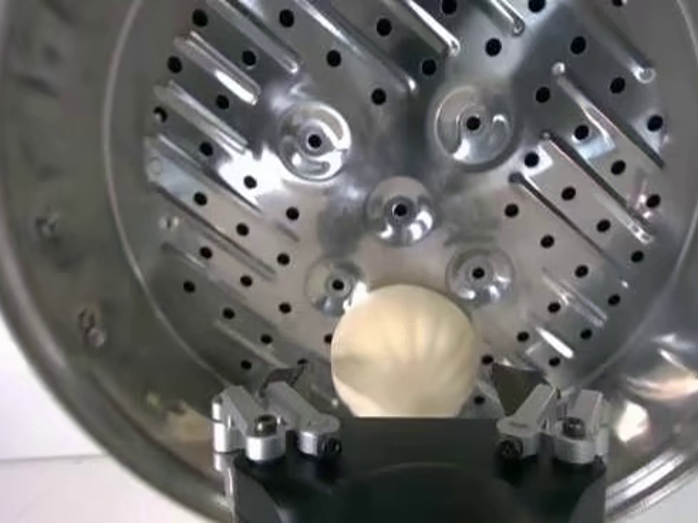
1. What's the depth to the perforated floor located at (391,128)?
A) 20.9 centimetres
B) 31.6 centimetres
A
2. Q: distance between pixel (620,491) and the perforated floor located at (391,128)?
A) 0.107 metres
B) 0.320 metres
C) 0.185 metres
C
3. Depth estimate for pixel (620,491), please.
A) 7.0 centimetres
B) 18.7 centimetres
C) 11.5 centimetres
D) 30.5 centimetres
B
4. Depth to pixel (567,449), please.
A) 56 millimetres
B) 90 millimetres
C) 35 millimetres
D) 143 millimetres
D
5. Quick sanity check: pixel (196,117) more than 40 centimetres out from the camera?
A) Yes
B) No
B
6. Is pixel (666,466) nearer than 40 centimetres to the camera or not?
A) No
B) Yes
B
